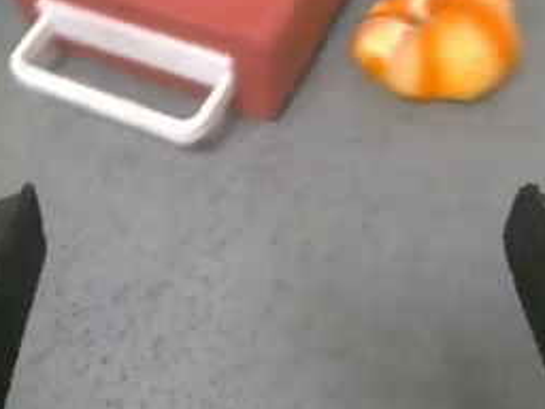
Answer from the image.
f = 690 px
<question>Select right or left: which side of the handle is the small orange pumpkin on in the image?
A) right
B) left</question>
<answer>A</answer>
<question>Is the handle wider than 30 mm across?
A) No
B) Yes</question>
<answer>B</answer>
